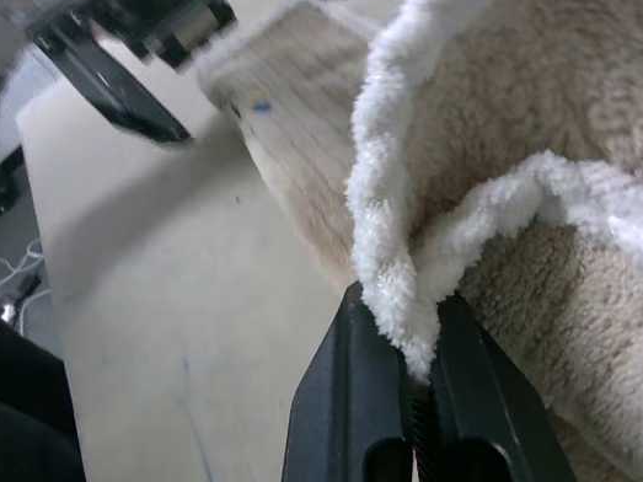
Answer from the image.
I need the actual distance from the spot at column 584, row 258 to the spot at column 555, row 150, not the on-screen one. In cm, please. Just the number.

2

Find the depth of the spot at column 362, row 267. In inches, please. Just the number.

3

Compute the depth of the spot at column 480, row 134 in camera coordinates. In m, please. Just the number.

0.08

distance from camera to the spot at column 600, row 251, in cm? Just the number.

8

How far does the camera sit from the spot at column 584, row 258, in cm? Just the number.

8

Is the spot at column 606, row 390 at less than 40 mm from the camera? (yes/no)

no

